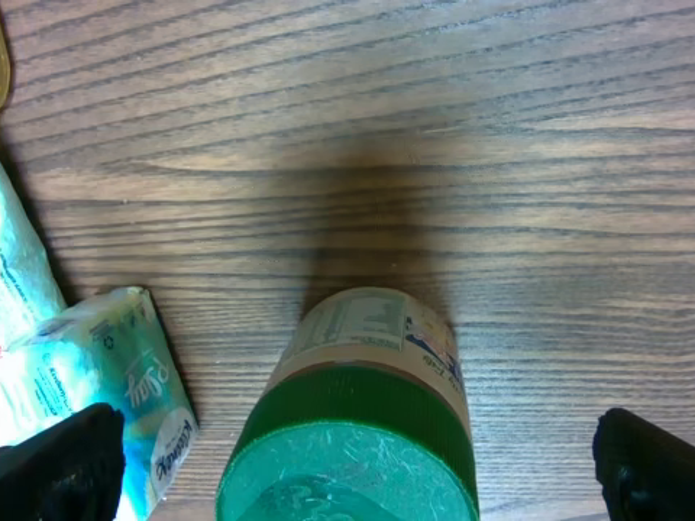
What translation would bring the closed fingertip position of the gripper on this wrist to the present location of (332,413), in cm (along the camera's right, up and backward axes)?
(-0.8, 0.1, -0.8)

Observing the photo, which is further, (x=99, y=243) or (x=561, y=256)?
(x=99, y=243)

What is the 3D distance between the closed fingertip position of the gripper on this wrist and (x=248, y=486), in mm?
34

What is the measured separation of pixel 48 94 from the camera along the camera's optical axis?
0.177 m

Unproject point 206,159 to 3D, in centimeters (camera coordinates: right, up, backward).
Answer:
(-5.2, 3.7, -17.7)

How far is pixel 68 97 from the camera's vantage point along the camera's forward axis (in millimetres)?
177

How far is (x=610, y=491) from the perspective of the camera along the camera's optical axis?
0.088 m

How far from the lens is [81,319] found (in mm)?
165

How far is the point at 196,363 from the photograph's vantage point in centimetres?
20.6

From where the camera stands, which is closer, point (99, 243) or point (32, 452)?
point (32, 452)

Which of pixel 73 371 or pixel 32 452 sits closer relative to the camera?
pixel 32 452

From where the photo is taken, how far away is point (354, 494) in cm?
10.1

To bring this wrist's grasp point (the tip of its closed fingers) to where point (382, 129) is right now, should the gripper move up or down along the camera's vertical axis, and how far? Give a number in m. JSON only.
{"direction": "up", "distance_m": 0.080}

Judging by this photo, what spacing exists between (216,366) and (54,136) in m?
0.110

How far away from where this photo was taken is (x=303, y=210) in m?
0.178

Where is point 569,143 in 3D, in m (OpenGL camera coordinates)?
(0.076, 0.040, -0.157)

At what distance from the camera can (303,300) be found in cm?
18.9

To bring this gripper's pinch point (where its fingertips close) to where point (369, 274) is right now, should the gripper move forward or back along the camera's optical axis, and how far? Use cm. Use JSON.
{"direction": "forward", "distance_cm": 8.7}

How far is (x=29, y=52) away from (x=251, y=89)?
3.25 inches

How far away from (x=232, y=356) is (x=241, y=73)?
11.3 cm

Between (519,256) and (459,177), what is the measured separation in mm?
37

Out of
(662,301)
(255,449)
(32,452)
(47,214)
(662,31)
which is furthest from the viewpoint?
(47,214)

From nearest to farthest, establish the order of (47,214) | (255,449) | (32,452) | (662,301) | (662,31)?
(32,452)
(255,449)
(662,31)
(662,301)
(47,214)

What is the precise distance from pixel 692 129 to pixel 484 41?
76mm

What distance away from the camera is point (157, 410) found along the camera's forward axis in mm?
185

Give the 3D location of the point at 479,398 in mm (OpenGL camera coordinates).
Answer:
(55, -57, -192)

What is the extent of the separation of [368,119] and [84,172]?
0.367 ft
